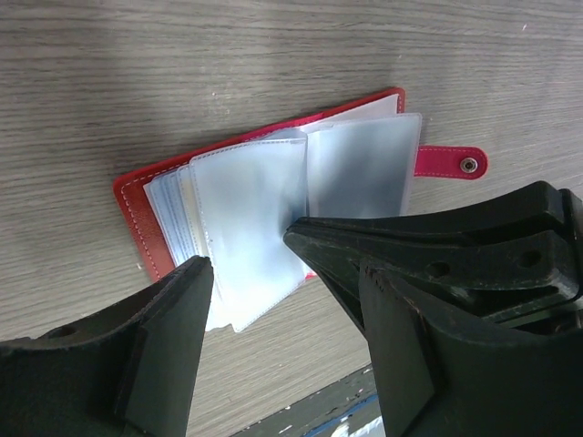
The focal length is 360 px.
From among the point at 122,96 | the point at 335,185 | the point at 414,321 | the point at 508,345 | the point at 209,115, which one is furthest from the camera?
the point at 335,185

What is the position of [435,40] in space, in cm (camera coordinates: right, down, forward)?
(8.1, -10.1, 19.9)

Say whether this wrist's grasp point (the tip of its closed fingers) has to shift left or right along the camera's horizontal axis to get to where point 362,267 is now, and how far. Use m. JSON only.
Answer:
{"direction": "right", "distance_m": 0.031}

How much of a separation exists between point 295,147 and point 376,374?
0.341 feet

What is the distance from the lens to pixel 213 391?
235 millimetres

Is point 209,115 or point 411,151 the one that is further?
point 411,151

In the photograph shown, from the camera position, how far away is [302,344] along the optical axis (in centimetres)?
26.5

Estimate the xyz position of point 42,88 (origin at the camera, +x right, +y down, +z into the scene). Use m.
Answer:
(-0.083, -0.044, 0.117)

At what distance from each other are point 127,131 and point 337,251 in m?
0.10

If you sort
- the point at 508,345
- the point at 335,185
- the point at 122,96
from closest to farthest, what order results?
the point at 508,345
the point at 122,96
the point at 335,185

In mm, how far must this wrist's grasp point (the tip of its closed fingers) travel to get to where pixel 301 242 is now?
36

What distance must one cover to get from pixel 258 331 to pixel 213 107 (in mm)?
145

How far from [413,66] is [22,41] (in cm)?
17.8

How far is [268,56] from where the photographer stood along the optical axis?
153 millimetres

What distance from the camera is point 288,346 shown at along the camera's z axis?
0.844 ft

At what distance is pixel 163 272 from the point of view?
0.559 ft

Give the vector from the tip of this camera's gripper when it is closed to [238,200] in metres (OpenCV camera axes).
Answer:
(-0.022, -0.027, 0.015)

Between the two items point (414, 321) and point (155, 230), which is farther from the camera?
point (155, 230)

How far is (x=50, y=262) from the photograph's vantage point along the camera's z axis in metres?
0.14

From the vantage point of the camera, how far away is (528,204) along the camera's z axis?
14.4cm

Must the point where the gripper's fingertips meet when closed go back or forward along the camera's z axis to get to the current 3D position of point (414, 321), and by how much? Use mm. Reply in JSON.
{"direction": "back", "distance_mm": 66}

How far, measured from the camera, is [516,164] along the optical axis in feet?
1.03

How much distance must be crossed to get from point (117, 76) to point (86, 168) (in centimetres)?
3.7

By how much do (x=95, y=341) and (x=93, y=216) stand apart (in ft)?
0.32

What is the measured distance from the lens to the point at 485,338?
0.211 ft

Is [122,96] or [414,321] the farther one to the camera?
[122,96]

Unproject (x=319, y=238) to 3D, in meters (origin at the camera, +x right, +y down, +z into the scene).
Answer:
(0.013, 0.009, 0.177)
